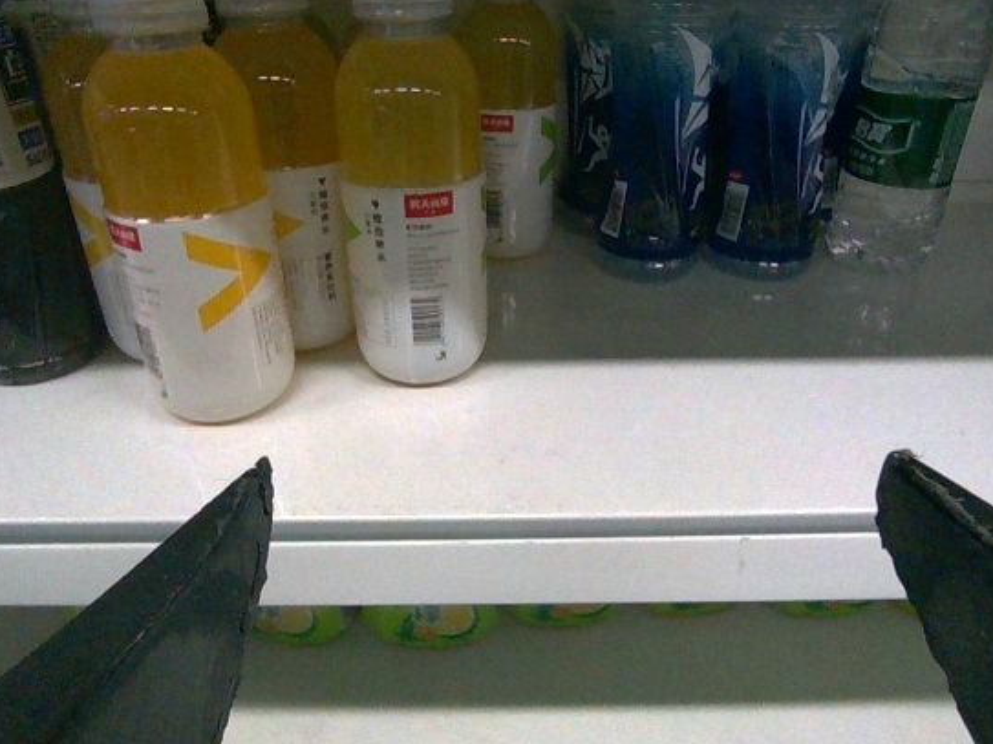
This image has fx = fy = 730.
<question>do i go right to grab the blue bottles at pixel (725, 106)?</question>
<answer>yep</answer>
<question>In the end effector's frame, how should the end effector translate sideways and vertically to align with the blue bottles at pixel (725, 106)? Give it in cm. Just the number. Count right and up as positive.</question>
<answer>(11.9, -4.2)</answer>
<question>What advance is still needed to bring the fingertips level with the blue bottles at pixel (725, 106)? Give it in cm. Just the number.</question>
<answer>36.8</answer>
